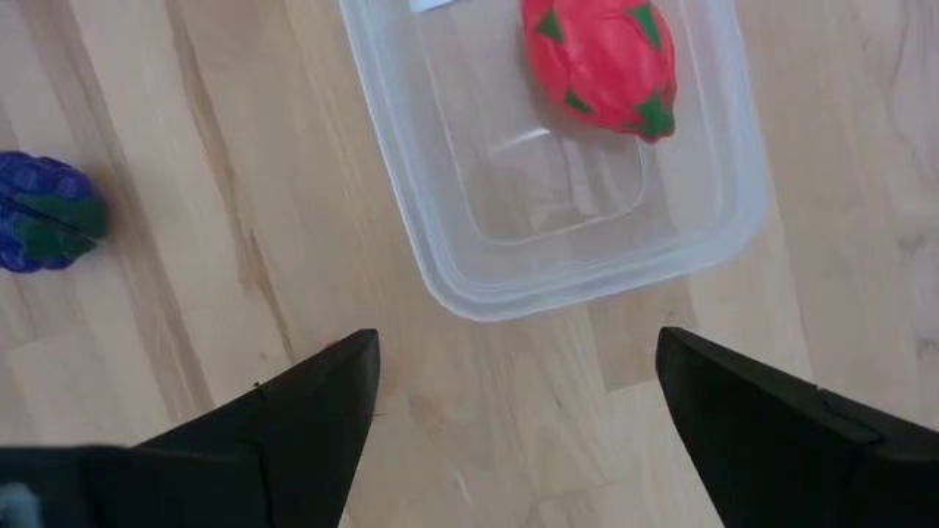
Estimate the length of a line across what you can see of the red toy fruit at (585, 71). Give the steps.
True size ≈ 4.9 cm
Edges: (534, 71), (674, 71)
Size in pixels = 674 - 534 = 140 px
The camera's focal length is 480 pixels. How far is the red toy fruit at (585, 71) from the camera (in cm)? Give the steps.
Depth = focal length · true size / size in pixels = 480 · 4.9 / 140 = 16.8 cm
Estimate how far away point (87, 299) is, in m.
0.227
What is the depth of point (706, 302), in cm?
21.7
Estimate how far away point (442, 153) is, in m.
0.211
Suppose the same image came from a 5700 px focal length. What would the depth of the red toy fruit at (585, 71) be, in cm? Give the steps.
Depth = focal length · true size / size in pixels = 5700 · 4.9 / 140 = 199.5 cm
